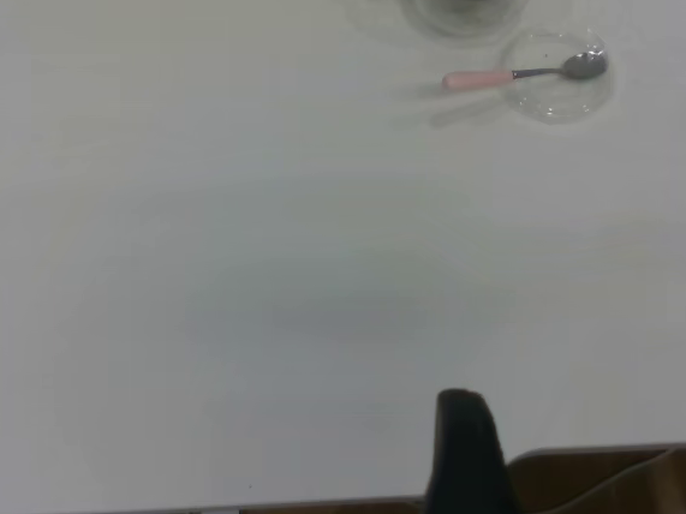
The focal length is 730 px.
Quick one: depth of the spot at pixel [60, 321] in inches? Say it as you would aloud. nineteen inches
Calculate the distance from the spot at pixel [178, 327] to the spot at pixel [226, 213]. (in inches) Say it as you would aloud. four inches
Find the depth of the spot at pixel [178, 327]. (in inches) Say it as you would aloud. nineteen inches
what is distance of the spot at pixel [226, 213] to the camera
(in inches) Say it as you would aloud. twenty-one inches
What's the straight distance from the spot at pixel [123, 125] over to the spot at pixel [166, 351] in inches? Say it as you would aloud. seven inches
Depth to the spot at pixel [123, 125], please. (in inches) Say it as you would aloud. twenty-two inches
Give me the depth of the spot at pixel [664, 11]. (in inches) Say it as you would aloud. twenty-four inches
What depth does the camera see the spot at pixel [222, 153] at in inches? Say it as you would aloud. twenty-two inches
